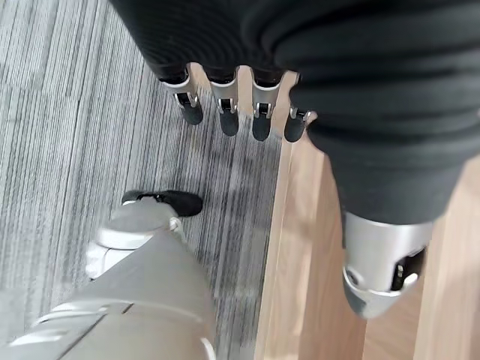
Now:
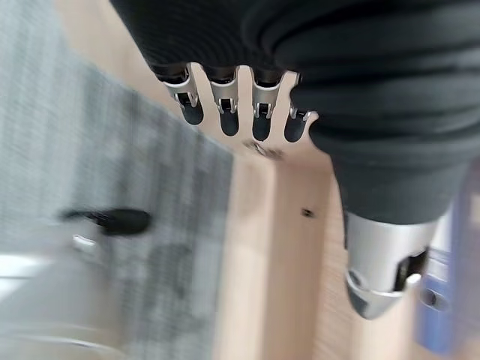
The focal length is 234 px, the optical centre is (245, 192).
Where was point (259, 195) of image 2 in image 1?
[307, 182]
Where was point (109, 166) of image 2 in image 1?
[167, 153]
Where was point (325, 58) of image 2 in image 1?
on the gripper
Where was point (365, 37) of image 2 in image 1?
on the gripper
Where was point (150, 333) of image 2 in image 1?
hidden
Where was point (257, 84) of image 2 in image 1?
on the gripper
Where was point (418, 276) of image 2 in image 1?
on the gripper
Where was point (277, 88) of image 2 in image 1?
on the gripper
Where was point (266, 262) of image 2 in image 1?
[314, 252]
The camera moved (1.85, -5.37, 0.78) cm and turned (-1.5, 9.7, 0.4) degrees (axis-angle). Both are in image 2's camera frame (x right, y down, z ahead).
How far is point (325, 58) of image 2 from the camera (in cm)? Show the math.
In image 1: it moves with the camera, so can't triangulate
Depth by eye ≈ 5.1 cm
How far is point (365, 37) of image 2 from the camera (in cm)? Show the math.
In image 1: it moves with the camera, so can't triangulate
Depth by eye ≈ 4.3 cm
